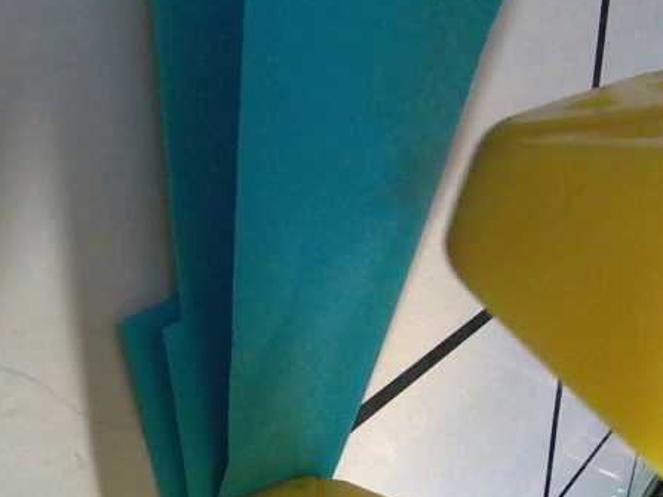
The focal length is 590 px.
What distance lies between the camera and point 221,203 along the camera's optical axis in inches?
2.62

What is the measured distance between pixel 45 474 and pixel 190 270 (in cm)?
2.7

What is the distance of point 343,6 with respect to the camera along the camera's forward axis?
0.073m

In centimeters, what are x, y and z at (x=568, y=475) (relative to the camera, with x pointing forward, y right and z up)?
(20.0, 8.2, -7.8)

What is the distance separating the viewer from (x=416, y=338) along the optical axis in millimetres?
105

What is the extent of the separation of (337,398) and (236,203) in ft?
0.125

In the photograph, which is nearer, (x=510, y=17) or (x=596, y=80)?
(x=510, y=17)

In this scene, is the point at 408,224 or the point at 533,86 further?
the point at 533,86

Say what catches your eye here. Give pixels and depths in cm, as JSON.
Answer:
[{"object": "layers", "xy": [318, 202], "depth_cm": 7.7}]

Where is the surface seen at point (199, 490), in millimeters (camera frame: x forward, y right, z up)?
(73, -17, -31)

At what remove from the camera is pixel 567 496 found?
0.675 feet

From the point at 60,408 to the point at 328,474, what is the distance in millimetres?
49

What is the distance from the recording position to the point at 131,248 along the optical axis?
60 mm

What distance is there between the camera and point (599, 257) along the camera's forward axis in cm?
5.4

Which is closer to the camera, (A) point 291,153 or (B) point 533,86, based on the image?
(A) point 291,153

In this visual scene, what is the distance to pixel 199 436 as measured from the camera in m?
0.071

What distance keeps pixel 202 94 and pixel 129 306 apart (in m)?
0.024

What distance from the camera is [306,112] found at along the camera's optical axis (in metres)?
0.073
